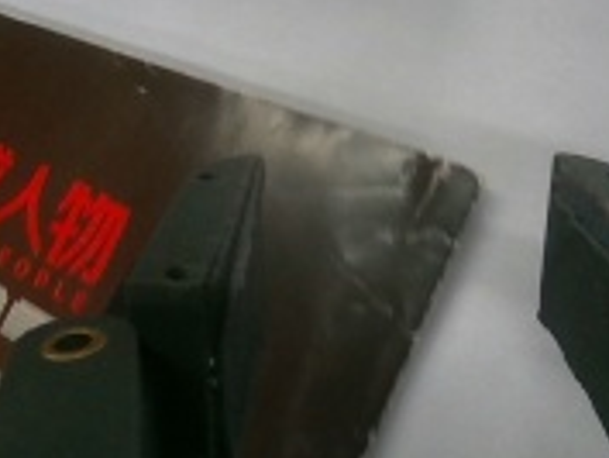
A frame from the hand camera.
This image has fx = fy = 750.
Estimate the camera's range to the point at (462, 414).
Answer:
~0.126 m
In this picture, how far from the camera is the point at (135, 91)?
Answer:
~0.166 m
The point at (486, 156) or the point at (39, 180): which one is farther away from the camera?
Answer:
The point at (39, 180)
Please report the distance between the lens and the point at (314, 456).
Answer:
~0.133 m
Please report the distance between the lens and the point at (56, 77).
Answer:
~0.177 m
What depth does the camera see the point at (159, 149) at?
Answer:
~0.160 m
